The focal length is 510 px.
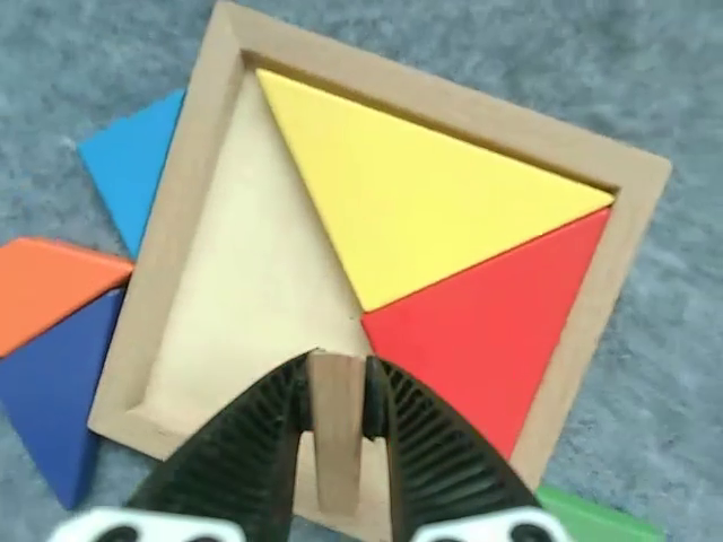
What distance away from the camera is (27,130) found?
147 mm

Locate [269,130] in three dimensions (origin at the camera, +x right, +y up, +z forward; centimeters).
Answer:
(-2.8, 3.8, 13.8)

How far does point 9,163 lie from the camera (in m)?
0.15

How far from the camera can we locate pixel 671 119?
0.425 feet

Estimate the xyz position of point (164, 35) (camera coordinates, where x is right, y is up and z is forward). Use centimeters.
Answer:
(-5.8, 6.5, 14.1)

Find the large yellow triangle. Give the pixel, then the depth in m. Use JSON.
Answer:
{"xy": [419, 215], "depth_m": 0.128}

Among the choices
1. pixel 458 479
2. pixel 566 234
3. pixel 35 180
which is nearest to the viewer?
pixel 458 479

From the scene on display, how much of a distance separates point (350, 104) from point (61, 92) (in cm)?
8.5

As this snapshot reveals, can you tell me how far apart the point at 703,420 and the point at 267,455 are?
115 millimetres

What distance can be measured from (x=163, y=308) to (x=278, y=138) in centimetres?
5.6

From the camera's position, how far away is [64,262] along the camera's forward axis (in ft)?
0.46

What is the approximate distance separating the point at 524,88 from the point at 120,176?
0.11m

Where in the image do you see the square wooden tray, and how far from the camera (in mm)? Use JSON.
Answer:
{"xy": [452, 116], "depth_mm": 127}

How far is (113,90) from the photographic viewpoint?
0.470 ft

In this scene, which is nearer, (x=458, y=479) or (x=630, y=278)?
(x=458, y=479)

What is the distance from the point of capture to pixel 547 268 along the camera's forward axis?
127 mm

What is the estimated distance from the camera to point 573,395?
5.08 inches

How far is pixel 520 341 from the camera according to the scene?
129 mm
